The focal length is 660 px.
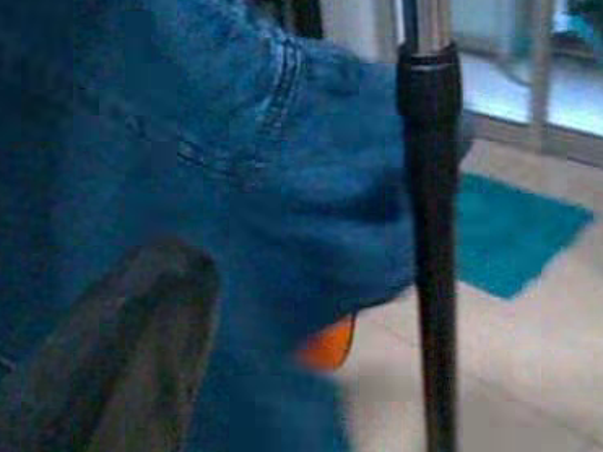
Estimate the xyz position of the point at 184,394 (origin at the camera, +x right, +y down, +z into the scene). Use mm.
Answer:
(-15, 22, 89)

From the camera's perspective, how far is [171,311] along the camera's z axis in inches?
3.31

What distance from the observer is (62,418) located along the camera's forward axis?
6.4 cm

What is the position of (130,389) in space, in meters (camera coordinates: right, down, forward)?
(-0.018, 0.017, 0.071)

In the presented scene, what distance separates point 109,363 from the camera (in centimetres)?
7.0

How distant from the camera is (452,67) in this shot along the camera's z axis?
11.15 inches

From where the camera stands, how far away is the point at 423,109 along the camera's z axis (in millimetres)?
284

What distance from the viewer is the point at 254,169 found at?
0.935ft

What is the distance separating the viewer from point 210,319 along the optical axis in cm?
9.9

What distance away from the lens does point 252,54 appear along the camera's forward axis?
0.28m

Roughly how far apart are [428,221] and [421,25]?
3.87 inches

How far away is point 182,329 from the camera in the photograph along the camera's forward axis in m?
0.09

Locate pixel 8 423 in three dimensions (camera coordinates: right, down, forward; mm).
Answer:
(-26, 18, 64)
